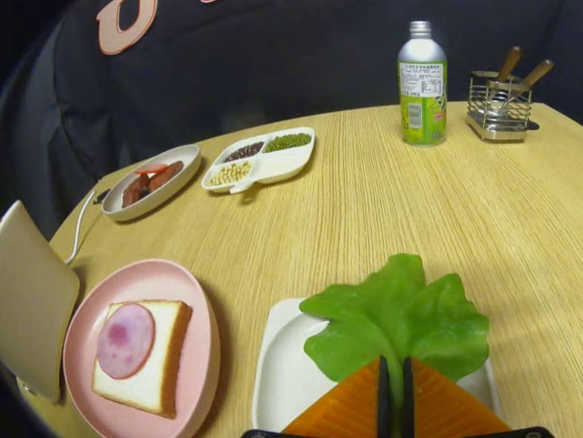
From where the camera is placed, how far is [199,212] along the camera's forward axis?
386 mm

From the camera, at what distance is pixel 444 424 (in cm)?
6.6

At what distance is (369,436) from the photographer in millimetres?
69

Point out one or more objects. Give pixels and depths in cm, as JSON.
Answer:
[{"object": "white tray", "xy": [281, 371], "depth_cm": 17.2}, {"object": "leafy greens", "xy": [398, 321], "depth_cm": 14.8}]

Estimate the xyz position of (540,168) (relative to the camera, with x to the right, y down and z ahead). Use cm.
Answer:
(30.0, -8.2, 27.2)

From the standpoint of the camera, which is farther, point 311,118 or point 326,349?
point 311,118

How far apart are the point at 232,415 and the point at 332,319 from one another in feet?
0.35

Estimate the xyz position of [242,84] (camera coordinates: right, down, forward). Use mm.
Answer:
(-149, -372, 666)

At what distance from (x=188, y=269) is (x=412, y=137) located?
1.125ft

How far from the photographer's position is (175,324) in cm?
20.9

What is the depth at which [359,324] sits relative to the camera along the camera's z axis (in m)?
0.15

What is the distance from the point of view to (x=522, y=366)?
0.12 metres

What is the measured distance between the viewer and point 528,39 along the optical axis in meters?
0.40

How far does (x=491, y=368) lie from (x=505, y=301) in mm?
59

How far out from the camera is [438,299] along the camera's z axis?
15.4cm

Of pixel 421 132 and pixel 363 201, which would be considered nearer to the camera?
pixel 363 201

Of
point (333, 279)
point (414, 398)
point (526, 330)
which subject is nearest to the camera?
point (414, 398)

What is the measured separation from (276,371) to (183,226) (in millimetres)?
256
